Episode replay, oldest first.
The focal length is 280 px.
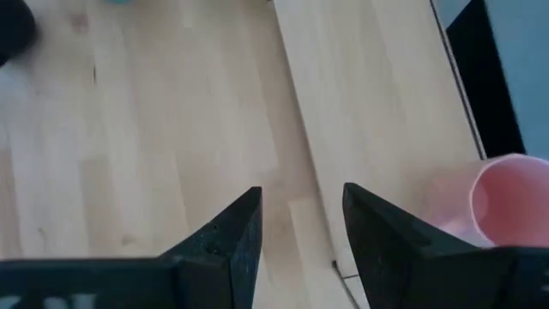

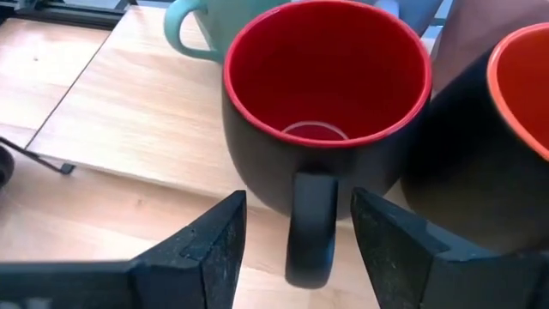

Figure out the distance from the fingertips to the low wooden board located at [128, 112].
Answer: 8.2 inches
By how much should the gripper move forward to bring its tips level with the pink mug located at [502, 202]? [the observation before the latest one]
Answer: 6.6 inches
